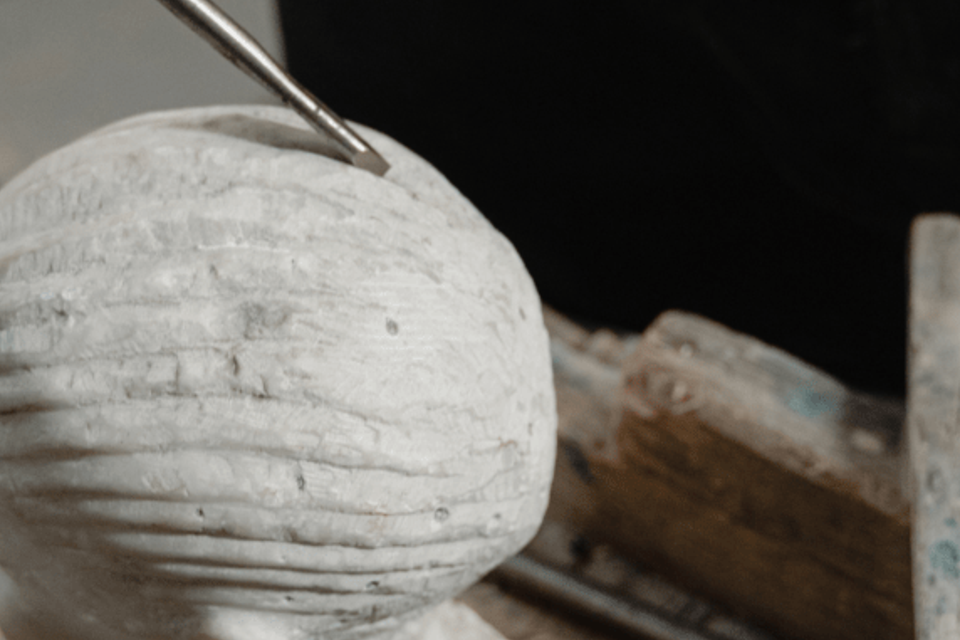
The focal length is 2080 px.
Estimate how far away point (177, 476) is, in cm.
50.5
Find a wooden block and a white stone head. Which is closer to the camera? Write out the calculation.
Wooden block: pixel (742, 486), depth ≈ 65.8 cm
White stone head: pixel (225, 407), depth ≈ 50.7 cm
Depths: 50.7 < 65.8
Closer: white stone head
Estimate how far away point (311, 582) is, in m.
0.525
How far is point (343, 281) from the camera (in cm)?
52.3
